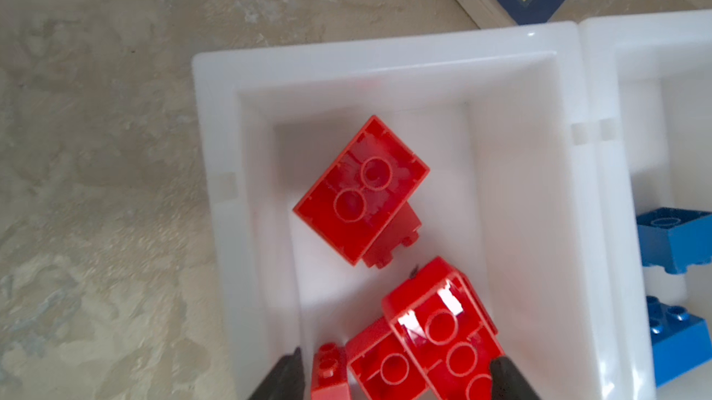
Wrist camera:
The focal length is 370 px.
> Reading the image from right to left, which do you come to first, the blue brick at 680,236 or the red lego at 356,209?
the blue brick
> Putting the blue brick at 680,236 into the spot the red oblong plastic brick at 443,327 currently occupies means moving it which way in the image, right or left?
left
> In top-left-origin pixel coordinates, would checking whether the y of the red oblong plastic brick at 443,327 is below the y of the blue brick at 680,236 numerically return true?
no
